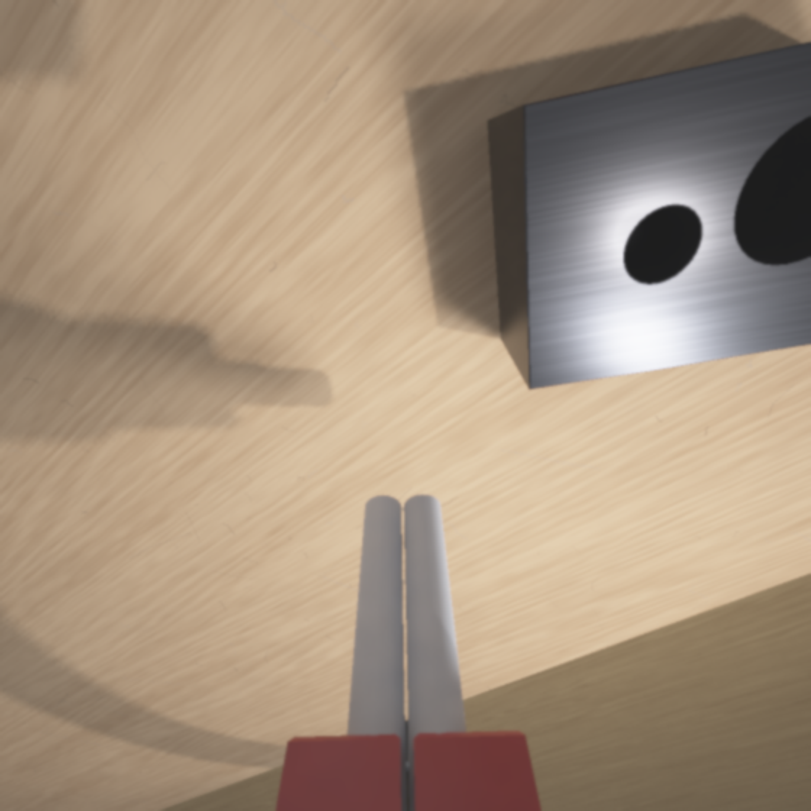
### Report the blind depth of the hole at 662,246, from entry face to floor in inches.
Approx. 0.8 in

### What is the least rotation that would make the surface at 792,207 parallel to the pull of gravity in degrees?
Approx. 0 deg

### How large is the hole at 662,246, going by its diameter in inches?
Approx. 0.9 in

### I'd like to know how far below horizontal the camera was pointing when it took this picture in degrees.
Approx. 58 deg

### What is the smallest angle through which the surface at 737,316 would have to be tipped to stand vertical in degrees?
Approx. 90 deg

